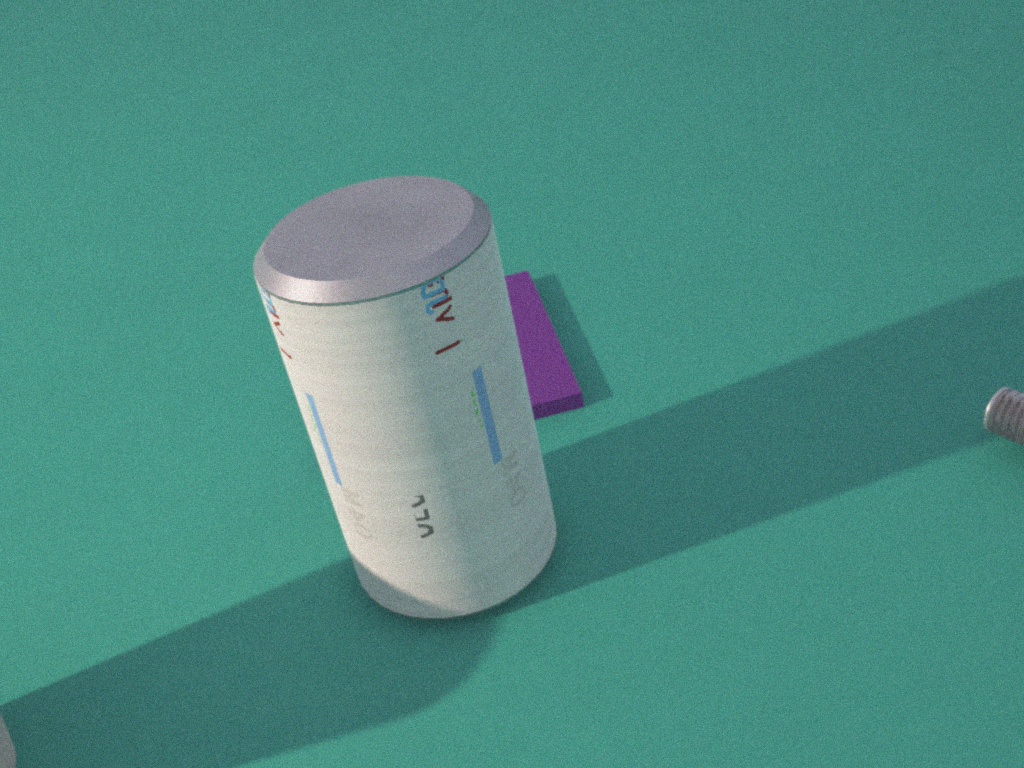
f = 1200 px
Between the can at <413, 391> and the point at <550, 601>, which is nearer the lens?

The can at <413, 391>.

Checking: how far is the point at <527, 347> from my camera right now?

47.4 cm.

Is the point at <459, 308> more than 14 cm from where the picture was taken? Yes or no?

Yes.

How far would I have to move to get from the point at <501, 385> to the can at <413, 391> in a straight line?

2.9 cm.

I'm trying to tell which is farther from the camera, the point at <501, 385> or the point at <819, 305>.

The point at <819, 305>.

